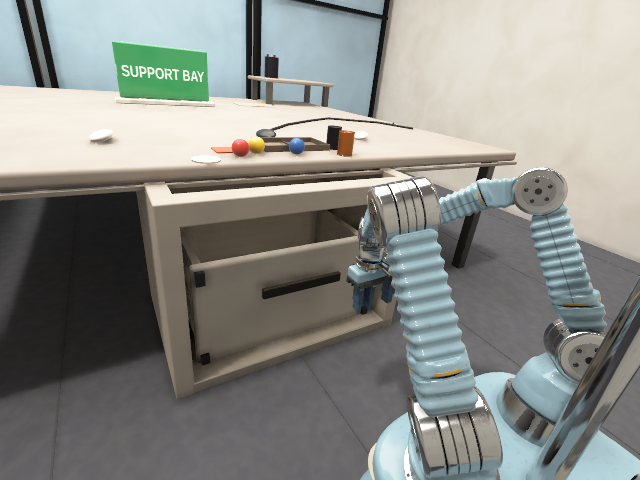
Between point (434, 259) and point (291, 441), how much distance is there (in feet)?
2.777

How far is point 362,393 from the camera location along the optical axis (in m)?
1.243

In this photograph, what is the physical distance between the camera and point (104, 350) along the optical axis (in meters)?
1.315

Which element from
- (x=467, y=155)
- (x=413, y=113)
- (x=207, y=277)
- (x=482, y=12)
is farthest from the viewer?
(x=413, y=113)

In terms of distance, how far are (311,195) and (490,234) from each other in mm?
2162

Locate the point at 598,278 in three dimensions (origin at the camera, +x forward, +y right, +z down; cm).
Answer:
(222.4, 179.5, 24.8)

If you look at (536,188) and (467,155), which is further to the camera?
(467,155)

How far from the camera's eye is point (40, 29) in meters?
2.715

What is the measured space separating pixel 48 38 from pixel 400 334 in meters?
3.477

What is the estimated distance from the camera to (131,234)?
7.176 ft

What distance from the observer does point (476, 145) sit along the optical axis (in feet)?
6.353

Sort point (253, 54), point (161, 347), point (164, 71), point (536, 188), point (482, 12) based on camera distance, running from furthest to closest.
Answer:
point (253, 54) > point (482, 12) > point (164, 71) > point (161, 347) > point (536, 188)

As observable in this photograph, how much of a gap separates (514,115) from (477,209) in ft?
9.527

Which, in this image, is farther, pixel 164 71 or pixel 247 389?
pixel 164 71

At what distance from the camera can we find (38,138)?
115.8 cm

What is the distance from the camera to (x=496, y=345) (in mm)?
1545

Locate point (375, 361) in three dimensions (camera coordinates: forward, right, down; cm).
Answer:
(139.0, 22.4, 48.9)

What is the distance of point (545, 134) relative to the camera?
2.914m

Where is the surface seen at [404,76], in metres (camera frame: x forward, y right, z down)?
(4.152, 1.017, -1.967)

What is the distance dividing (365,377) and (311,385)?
0.694 ft

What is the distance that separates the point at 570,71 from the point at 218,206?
10.145ft

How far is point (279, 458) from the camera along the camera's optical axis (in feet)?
3.308

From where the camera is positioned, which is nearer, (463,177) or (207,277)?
(207,277)
